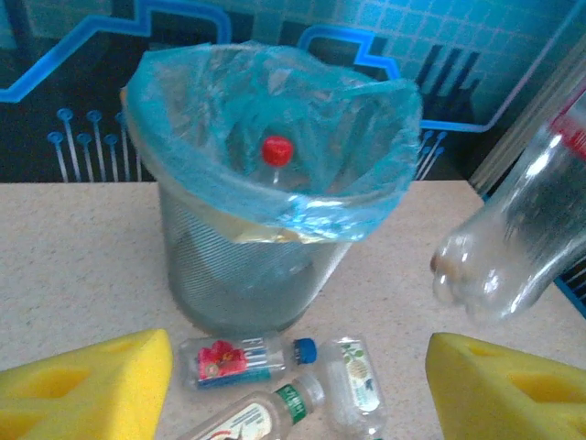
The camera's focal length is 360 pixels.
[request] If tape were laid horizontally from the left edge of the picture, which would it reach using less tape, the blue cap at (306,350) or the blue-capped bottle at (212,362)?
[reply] The blue-capped bottle
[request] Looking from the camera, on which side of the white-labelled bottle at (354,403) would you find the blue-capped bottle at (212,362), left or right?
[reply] Left
